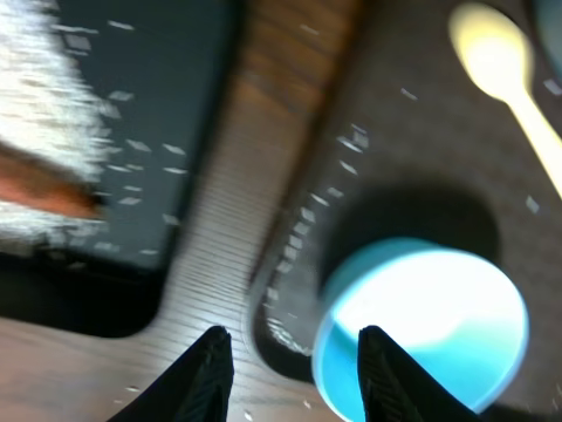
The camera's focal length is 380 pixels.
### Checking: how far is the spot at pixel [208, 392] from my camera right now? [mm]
Roughly 83 millimeters.

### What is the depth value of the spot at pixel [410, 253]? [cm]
Roughly 19.7 centimeters.

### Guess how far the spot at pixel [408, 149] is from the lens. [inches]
Roughly 8.5 inches.

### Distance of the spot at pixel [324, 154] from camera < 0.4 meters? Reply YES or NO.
YES.

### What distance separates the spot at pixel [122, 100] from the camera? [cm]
Roughly 19.3 centimeters.

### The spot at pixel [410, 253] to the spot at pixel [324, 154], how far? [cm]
Roughly 7.1 centimeters.

